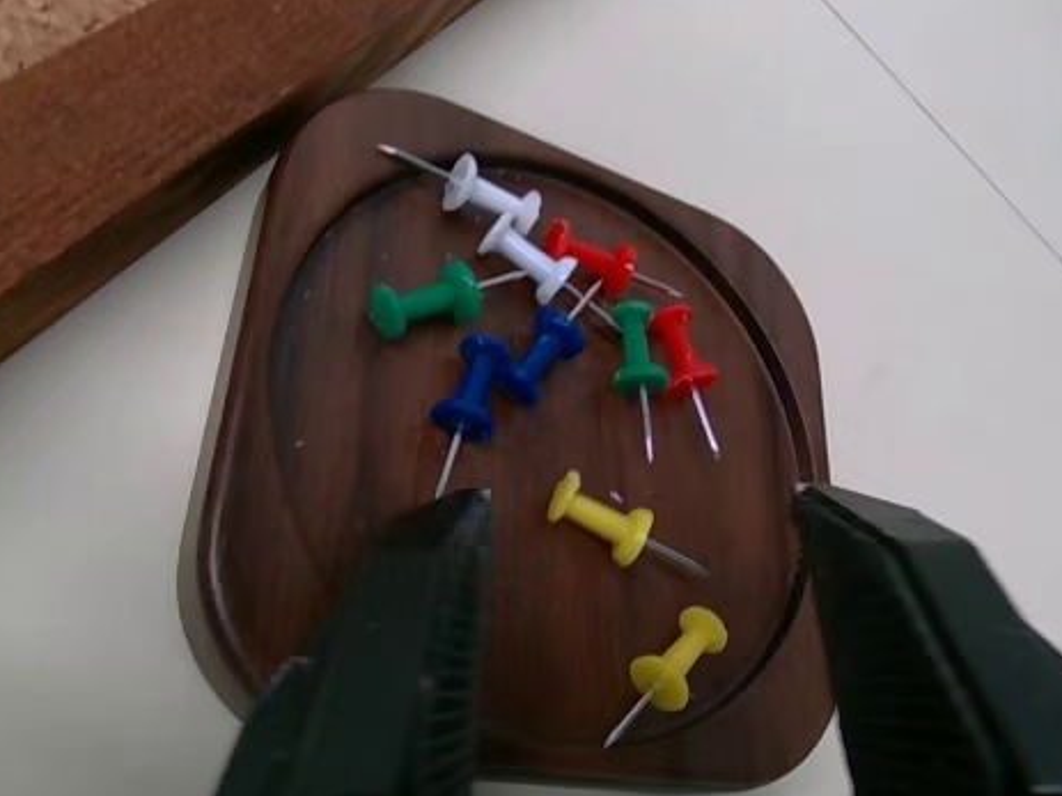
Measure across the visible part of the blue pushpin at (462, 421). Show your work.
Actual size: about 2.3 cm
Edge pixels: (446, 487), (483, 336)
Size in pixels = sqrt((483 - 446)^2 + (487 - 336)^2) = 155 px
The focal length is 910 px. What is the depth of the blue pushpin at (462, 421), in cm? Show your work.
Distance from the camera = focal length * actual size / size in pixels = 910 * 2.3 / 155 = 13.5 cm
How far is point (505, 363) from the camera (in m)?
0.134
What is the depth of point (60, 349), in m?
0.104
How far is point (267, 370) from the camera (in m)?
0.112
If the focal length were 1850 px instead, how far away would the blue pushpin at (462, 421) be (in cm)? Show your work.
Distance from the camera = focal length * actual size / size in pixels = 1850 * 2.3 / 155 = 27.5 cm
